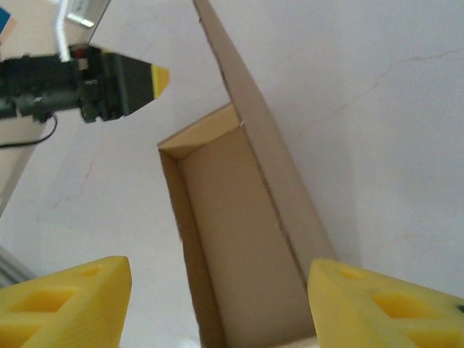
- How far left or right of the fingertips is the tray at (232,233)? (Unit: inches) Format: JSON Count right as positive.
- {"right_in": 0.7}
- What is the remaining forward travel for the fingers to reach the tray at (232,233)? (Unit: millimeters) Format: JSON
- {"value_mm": 240}
